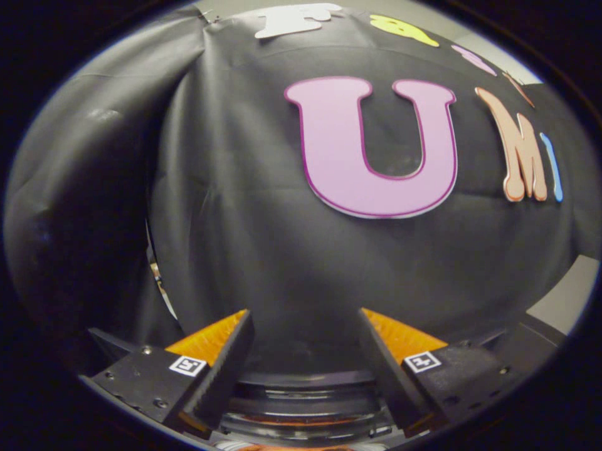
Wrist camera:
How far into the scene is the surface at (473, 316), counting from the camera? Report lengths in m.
0.317
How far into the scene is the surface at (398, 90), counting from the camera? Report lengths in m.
0.252
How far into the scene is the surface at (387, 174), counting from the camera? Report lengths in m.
0.302
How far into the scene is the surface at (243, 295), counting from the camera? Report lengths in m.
0.353
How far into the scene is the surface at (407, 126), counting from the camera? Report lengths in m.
0.273
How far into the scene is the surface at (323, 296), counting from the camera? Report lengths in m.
0.357
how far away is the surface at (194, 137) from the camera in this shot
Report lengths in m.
0.289
